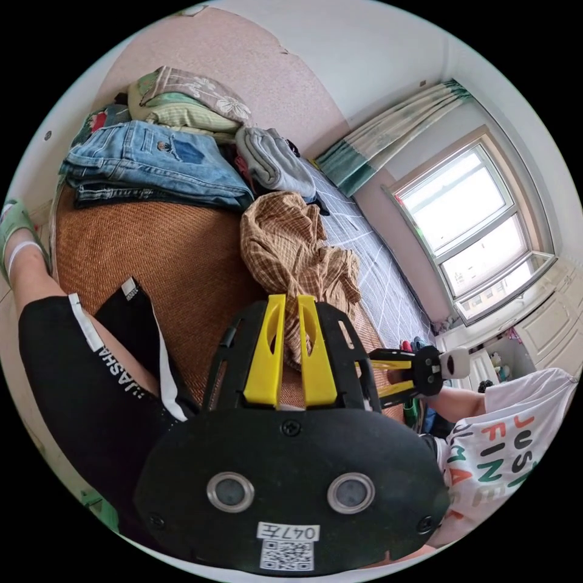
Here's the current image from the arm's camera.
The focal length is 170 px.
**Question:** What distance separates the surface at (189, 365) from the camera?
**Answer:** Somewhere near 18.6 cm.

**Question:** Does the rolled grey garment located at (273, 161) appear deeper in the image than the surface at (301, 172)?
**Answer:** No

**Question:** Camera distance of the surface at (217, 311)?
**Answer:** Approximately 24.6 cm.

**Question:** Estimate depth: the surface at (145, 244).
**Answer:** Its depth is about 19.4 cm.

**Question:** In the actual world, the rolled grey garment located at (273, 161) is how far from the surface at (301, 172)?
**Answer:** That's roughly 12.4 cm.

